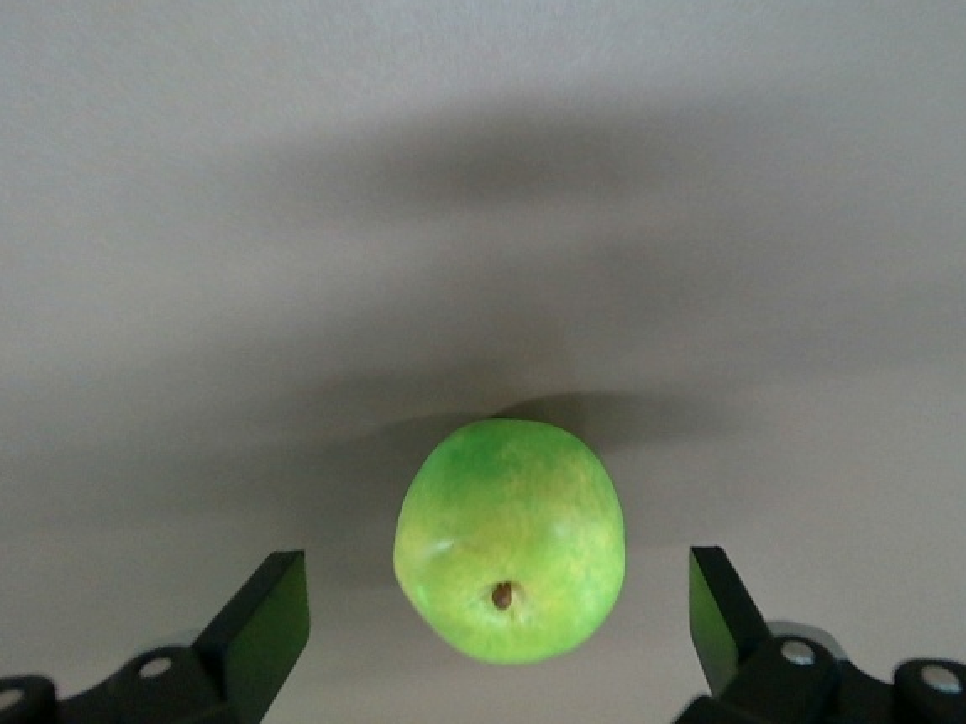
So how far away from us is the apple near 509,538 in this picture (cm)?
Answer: 20.8 cm
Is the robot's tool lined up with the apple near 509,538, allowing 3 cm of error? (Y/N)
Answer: Y
